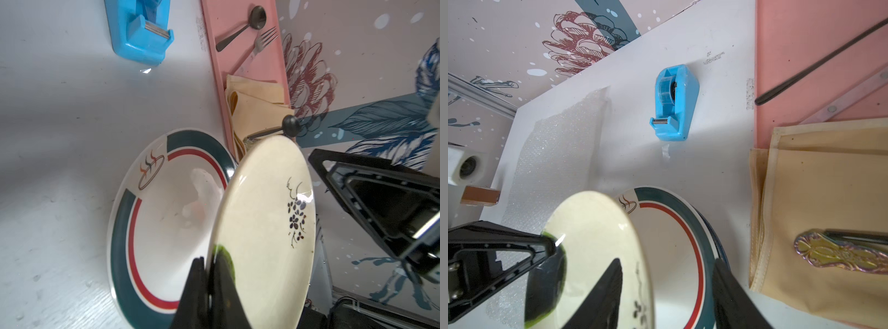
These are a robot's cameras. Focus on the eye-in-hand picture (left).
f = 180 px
the spoon near (256, 17)–pixel (86, 218) distance: 43 cm
pixel (356, 73) camera depth: 47 cm
depth reading for the fork near (265, 37): 41 cm
